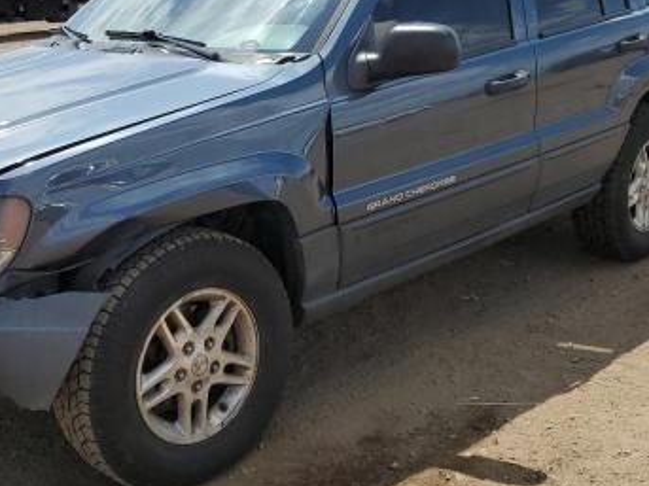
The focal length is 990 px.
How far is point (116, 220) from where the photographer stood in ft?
9.23

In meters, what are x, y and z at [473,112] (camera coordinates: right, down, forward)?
(0.59, -0.52, 3.98)

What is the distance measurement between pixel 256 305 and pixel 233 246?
0.73ft

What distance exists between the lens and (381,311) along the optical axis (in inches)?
189

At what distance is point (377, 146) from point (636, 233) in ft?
7.43

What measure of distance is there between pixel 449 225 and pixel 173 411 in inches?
55.9

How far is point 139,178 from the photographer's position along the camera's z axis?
9.43 feet

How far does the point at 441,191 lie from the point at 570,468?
1121 millimetres

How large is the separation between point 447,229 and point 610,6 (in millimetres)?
1584

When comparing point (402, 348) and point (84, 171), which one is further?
point (402, 348)

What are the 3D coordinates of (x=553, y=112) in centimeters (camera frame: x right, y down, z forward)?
(101, -58, 446)

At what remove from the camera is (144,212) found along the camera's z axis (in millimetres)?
2873

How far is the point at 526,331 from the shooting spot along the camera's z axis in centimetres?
457

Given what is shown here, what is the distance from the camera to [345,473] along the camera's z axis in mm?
3367

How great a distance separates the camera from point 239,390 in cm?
331

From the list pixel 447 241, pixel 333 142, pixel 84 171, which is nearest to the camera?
pixel 84 171

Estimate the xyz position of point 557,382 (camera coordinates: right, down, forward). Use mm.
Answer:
(916, 552, 4061)

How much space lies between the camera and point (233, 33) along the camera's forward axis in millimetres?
3609

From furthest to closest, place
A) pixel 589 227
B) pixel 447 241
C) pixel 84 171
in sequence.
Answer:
pixel 589 227
pixel 447 241
pixel 84 171

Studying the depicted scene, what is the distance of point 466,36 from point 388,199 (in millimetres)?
825

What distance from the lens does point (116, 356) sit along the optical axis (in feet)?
9.37

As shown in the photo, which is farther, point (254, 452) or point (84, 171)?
point (254, 452)

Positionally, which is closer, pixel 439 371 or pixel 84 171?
pixel 84 171
